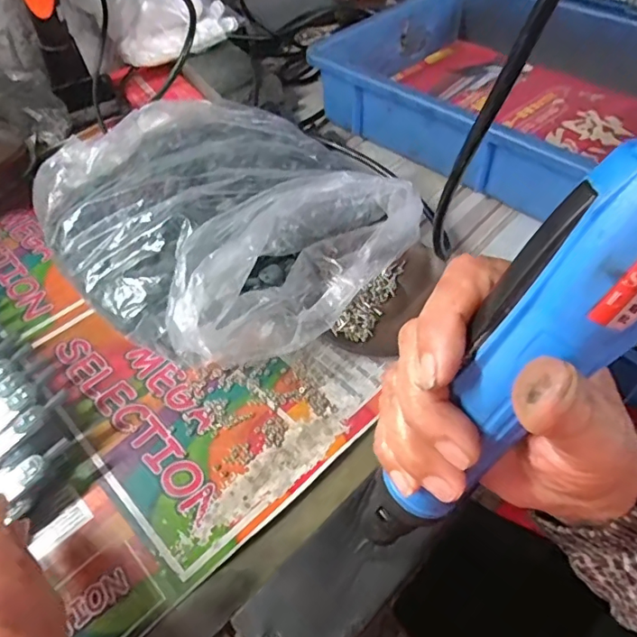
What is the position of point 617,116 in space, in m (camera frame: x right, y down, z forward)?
(0.339, -0.228, 0.586)

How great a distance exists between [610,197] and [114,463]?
0.31 meters

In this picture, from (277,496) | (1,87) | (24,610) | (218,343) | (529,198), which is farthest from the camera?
(1,87)

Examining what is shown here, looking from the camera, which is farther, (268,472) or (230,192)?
(230,192)

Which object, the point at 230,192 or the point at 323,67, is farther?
the point at 323,67

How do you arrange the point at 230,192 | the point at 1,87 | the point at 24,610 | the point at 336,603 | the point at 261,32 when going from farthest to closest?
1. the point at 261,32
2. the point at 1,87
3. the point at 230,192
4. the point at 336,603
5. the point at 24,610

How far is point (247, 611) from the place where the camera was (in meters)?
0.26

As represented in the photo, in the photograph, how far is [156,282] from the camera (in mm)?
380

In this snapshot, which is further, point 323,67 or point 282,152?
point 323,67

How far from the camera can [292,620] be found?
26.0cm

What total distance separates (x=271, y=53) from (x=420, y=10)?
19.7 centimetres

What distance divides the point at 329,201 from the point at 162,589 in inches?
11.80

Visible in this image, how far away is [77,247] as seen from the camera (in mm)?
411

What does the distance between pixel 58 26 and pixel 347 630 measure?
61.4 cm

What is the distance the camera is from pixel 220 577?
0.28 m

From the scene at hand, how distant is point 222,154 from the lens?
1.443ft

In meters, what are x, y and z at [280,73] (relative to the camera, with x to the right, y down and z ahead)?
(-0.049, -0.312, 0.658)

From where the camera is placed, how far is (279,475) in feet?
1.04

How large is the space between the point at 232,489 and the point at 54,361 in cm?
16.9

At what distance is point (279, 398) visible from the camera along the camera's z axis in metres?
0.35

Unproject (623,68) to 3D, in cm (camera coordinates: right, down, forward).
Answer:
(36.8, -30.3, 62.6)

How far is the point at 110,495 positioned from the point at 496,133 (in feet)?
1.28

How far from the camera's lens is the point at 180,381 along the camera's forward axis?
1.196 ft
